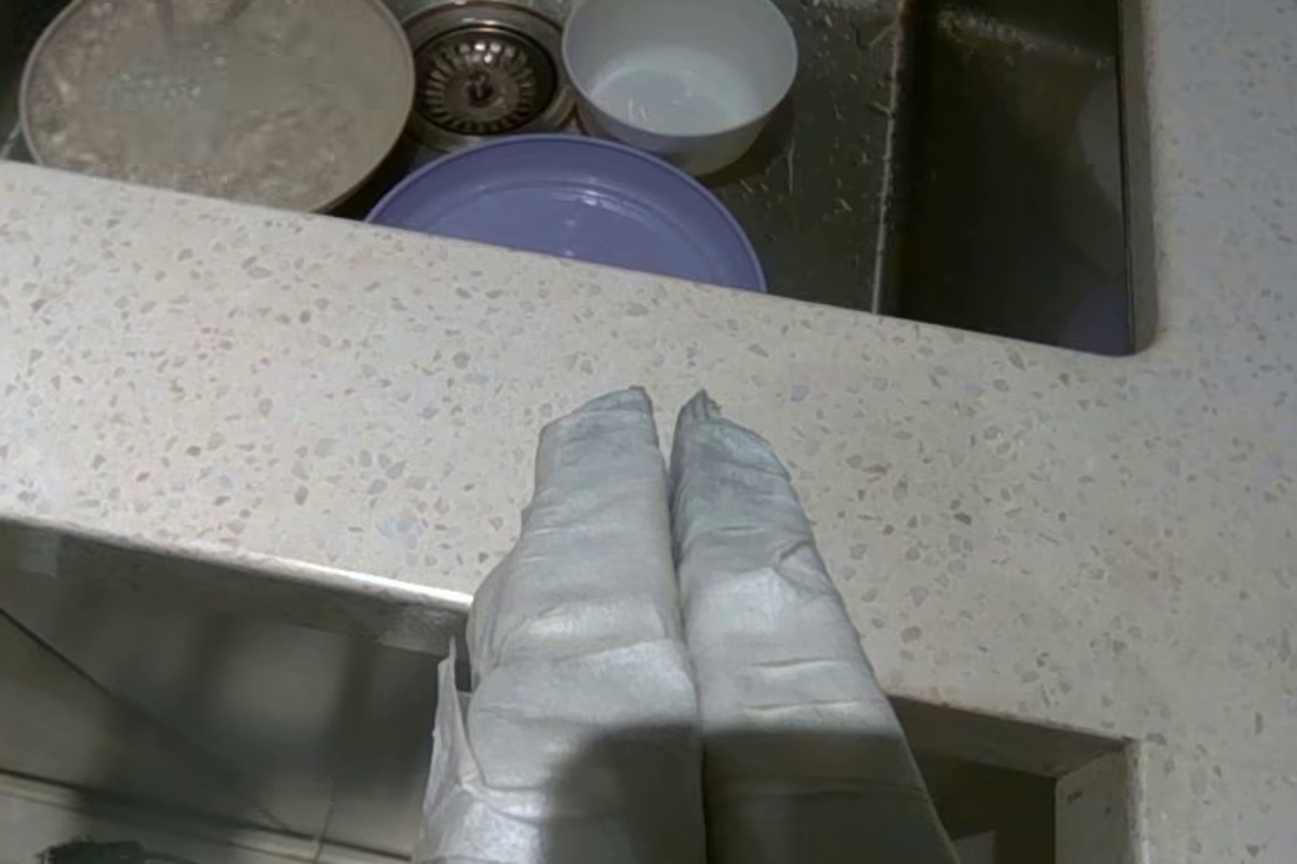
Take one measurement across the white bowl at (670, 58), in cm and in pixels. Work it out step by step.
Real size: about 12.0 cm
Endpoints: (572, 17), (777, 103)
Apparent size = sqrt((777 - 572)^2 + (103 - 17)^2) = 222 px
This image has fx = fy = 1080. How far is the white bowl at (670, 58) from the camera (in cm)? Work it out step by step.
Depth = focal length * real size / apparent size = 1080 * 12.0 / 222 = 58.4 cm
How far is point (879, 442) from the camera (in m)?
0.253
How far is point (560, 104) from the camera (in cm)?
58.8
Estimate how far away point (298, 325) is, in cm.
26.4
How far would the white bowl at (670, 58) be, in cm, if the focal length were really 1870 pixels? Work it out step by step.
Depth = focal length * real size / apparent size = 1870 * 12.0 / 222 = 101.1 cm
